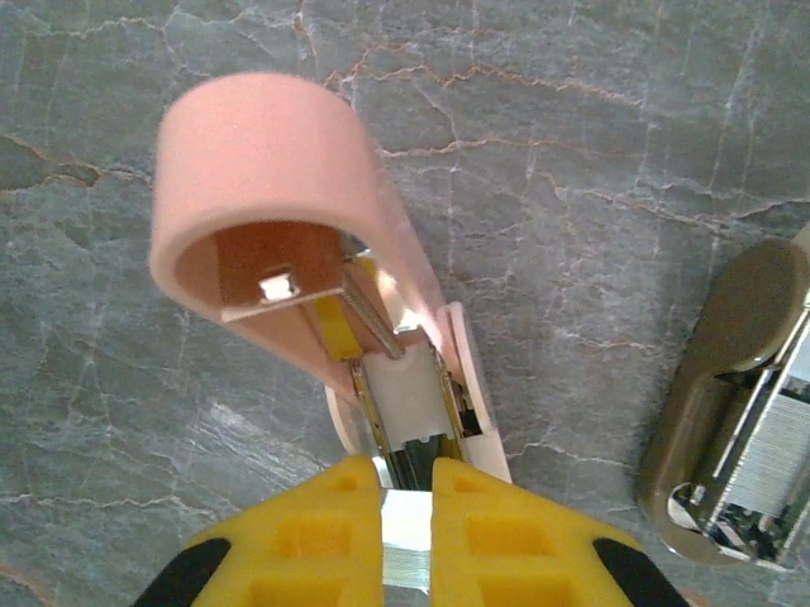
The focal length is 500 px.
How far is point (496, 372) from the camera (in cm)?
11.1
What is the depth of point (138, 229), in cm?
11.5
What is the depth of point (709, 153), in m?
0.10
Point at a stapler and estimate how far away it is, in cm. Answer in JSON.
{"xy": [724, 486], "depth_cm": 9.0}
